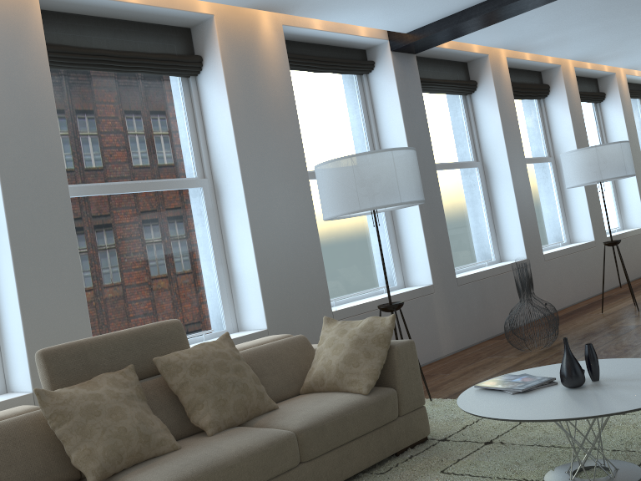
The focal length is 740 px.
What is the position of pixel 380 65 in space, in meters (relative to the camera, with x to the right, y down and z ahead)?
(0.57, -1.67, 7.00)

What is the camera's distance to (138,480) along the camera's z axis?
9.94ft

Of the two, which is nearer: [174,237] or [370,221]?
[174,237]

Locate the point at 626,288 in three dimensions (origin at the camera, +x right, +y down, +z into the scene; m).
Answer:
(3.93, 0.62, 9.50)

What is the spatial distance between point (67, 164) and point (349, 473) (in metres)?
2.67

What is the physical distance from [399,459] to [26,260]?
2.31m

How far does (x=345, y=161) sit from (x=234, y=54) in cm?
144

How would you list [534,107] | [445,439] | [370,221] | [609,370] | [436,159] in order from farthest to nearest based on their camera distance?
[534,107], [436,159], [370,221], [445,439], [609,370]

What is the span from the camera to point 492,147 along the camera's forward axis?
27.3ft

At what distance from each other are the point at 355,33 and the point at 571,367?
4.23 metres

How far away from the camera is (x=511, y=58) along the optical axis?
28.2 feet

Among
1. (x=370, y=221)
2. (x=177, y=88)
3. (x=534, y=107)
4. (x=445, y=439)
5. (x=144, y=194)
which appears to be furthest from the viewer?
(x=534, y=107)

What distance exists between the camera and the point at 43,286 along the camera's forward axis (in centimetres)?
420

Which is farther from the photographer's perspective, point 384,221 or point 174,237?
point 384,221

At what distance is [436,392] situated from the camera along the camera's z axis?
5.45 metres

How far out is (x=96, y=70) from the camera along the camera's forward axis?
4963mm

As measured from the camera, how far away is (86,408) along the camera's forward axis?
323cm

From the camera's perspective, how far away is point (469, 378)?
571 centimetres

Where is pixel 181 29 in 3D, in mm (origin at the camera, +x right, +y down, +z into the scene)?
(-1043, -1582, 5512)

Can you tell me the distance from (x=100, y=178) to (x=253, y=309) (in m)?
1.43

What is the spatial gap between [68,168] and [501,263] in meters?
5.02

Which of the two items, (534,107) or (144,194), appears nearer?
(144,194)

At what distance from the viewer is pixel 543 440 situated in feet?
12.4
